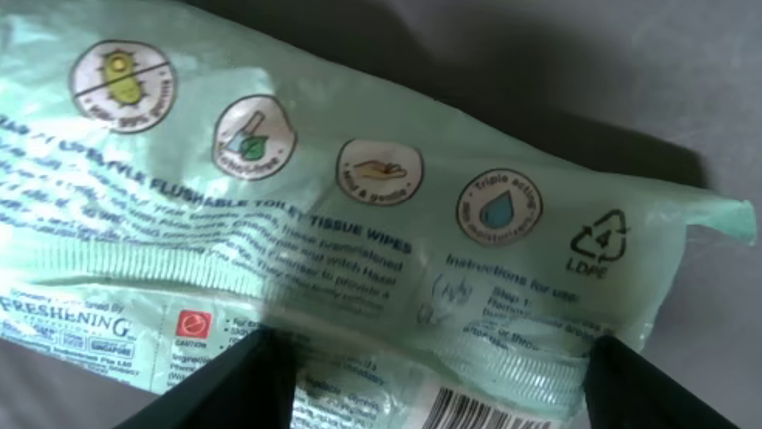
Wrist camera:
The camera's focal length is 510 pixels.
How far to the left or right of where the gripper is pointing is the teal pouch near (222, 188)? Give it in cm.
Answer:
Estimate: 3.5 centimetres to the left.
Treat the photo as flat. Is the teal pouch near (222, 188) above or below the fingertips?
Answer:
The teal pouch near (222, 188) appears above the fingertips in the photo.
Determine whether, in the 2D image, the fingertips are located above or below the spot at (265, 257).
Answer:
The fingertips appear below the spot at (265, 257) in the 2D image.
